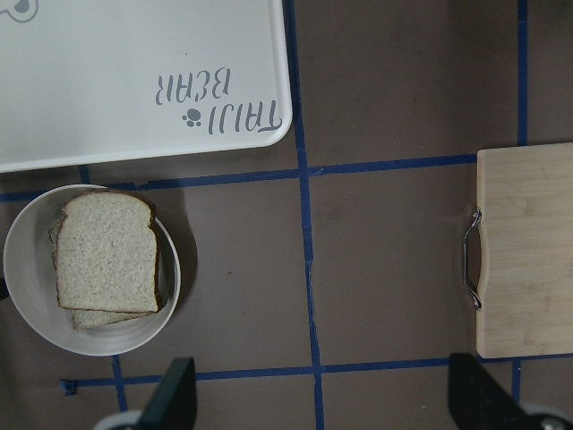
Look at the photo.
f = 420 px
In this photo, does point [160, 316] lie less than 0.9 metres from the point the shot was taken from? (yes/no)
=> yes
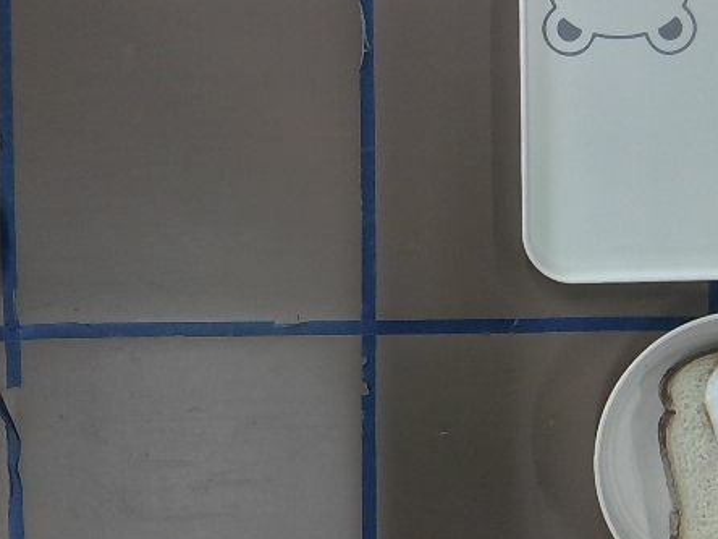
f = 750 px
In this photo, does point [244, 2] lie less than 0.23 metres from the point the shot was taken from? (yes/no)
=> no
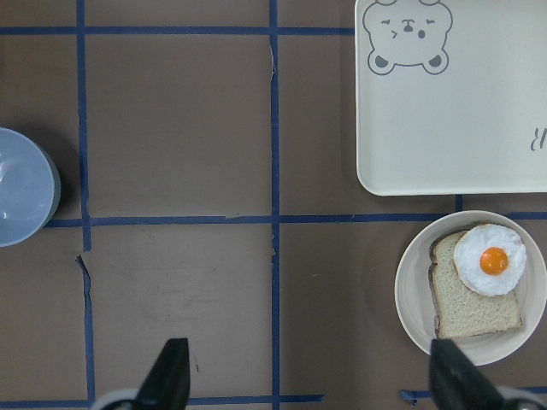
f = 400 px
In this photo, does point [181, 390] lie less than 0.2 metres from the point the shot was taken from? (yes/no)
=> yes
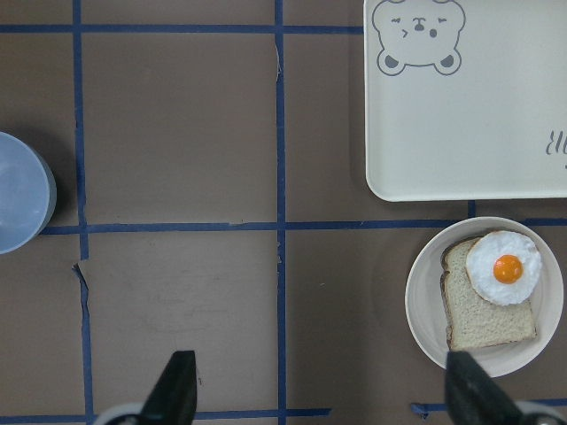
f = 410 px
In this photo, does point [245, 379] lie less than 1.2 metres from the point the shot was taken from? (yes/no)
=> yes
